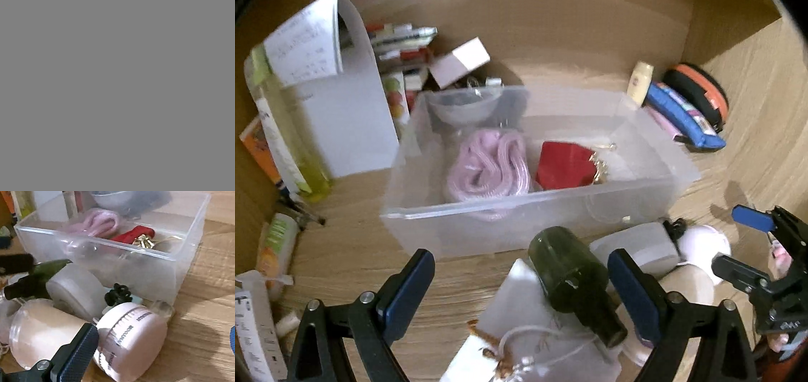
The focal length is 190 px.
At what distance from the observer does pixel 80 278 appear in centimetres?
17.0

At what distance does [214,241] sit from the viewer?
25.7 cm

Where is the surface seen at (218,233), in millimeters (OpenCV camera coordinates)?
(162, -87, 268)

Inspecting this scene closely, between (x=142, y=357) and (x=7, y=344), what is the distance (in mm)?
173

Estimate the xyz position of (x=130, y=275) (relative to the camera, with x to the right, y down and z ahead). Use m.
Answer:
(0.013, -0.011, 0.190)

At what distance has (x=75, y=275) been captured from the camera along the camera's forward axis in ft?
0.563

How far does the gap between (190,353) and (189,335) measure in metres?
0.019

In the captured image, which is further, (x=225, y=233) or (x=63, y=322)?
(x=225, y=233)

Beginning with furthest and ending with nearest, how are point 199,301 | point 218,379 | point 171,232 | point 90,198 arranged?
point 90,198 → point 171,232 → point 199,301 → point 218,379

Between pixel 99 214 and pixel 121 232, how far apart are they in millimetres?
54

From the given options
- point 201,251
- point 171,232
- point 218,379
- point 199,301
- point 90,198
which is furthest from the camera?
point 90,198

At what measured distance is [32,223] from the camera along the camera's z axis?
275 millimetres

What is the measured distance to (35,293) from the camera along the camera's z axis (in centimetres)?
19.6

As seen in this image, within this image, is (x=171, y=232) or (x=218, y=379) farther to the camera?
(x=171, y=232)

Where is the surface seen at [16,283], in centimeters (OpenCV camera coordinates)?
(-10.9, -0.2, 17.9)

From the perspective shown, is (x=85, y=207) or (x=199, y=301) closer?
(x=199, y=301)

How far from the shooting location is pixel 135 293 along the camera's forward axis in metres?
0.214

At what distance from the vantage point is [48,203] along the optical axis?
0.291 m

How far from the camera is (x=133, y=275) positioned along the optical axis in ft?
0.615

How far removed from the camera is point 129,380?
0.433 ft

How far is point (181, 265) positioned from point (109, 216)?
186mm

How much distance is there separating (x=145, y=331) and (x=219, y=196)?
0.337 m

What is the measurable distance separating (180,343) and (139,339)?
6.8 centimetres
